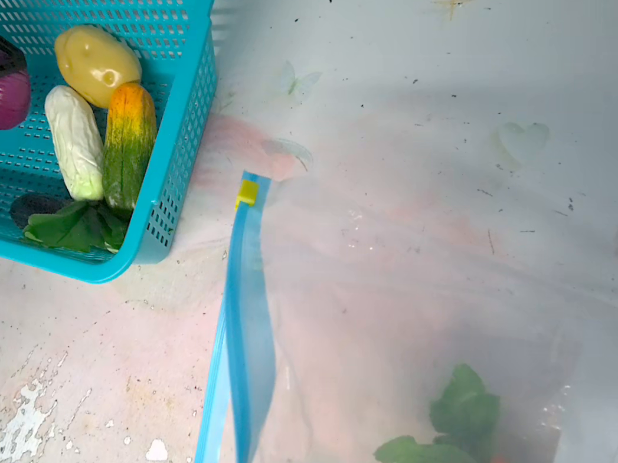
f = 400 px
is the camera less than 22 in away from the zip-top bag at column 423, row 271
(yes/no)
Yes.
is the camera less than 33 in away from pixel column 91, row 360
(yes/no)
Yes.
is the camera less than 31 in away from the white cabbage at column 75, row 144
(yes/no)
Yes.
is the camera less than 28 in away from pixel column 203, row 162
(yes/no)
Yes.
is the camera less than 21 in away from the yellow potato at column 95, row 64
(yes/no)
Yes.
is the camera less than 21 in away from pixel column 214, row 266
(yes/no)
Yes.
